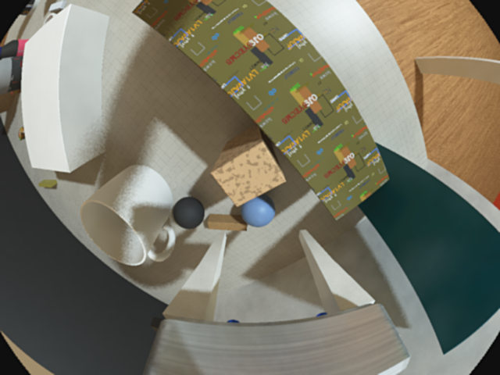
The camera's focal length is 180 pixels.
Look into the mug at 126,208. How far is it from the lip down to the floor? Approx. 8.6 centimeters.
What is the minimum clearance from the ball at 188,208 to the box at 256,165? Approx. 7.0 centimeters.
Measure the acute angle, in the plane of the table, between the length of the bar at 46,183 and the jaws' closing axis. Approx. 2 degrees.
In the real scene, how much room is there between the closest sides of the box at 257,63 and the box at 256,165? Approx. 0.4 centimeters.
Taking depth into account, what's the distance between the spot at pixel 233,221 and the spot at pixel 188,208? Approx. 6.4 centimeters.
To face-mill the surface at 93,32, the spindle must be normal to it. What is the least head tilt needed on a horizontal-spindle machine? Approx. 0 degrees.
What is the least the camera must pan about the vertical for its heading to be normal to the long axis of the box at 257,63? Approx. 48 degrees.
